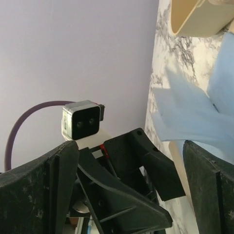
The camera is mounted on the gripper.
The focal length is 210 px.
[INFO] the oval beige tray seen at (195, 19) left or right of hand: right
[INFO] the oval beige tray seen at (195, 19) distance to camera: 0.18 meters
